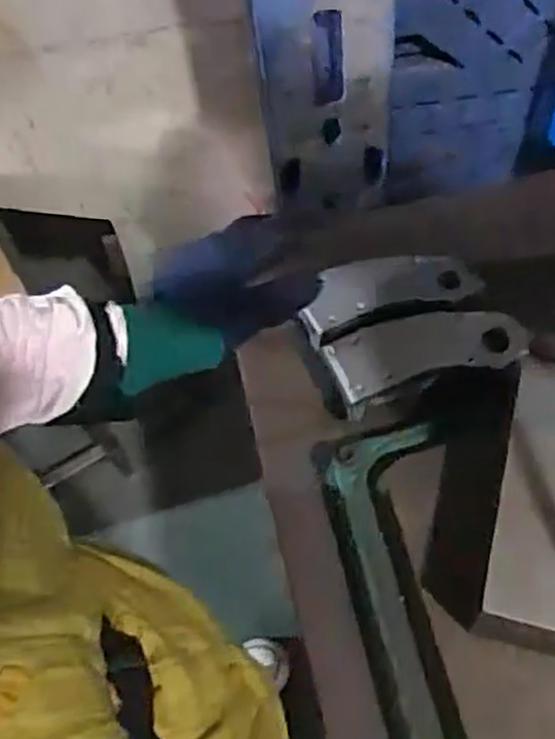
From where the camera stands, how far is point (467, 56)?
96.7cm

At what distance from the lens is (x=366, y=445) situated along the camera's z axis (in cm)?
63.2

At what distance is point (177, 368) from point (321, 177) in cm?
49.6

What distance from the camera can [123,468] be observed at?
1406 mm

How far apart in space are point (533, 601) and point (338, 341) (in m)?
0.282

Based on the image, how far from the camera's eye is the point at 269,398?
703mm

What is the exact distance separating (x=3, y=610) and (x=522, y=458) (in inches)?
13.64

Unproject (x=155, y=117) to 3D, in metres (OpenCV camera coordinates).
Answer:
(-0.159, -0.339, 1.027)

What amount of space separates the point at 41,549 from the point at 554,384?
0.352 meters

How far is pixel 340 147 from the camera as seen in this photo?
36.38 inches

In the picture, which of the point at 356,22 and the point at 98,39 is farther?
the point at 98,39

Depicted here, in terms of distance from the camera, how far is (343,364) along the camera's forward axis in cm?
67.3

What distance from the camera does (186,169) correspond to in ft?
3.647

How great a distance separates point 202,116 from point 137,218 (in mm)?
211

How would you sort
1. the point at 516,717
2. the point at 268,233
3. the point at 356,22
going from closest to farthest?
the point at 516,717 < the point at 268,233 < the point at 356,22

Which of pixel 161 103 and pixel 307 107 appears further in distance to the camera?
pixel 161 103

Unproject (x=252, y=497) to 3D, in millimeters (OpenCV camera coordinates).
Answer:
(-37, 222, 1418)

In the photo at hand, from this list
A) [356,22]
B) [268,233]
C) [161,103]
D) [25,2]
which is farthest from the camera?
[161,103]

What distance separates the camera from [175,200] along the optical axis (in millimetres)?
1175

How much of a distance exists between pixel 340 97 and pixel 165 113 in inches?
11.40

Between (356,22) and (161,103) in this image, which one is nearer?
(356,22)

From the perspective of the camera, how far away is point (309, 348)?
0.722 m

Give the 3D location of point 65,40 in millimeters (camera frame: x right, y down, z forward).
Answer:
(-246, -389, 909)
